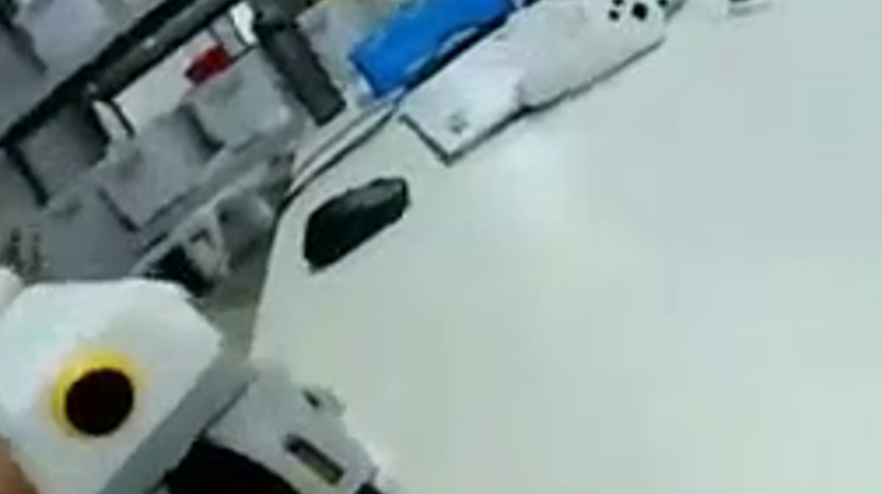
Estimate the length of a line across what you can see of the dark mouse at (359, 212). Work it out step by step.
Real size ≈ 9.5 cm
Edges: (302, 251), (404, 183)
Size in the image = √((404 − 302)² + (251 − 183)²) = 123 px
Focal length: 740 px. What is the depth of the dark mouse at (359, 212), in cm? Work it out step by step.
Depth = focal length × real size / size in the image = 740 × 9.5 / 123 = 57.2 cm
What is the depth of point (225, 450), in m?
0.218
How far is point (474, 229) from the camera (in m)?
0.456
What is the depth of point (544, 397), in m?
0.272
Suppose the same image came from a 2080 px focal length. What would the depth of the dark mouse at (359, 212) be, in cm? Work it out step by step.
Depth = focal length × real size / size in the image = 2080 × 9.5 / 123 = 160.7 cm
